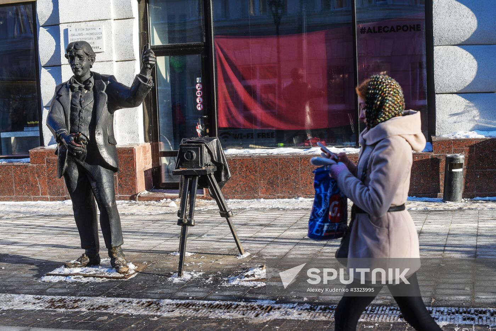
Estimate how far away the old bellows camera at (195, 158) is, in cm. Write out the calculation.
Edges: (176, 162), (211, 162)
True span ≈ 35.0 cm
Span in pixels = 211 - 176 = 35 px
Focal length ≈ 590 px
Distance from the camera = focal length * true span / span in pixels = 590 * 35.0 / 35 = 590.0 cm
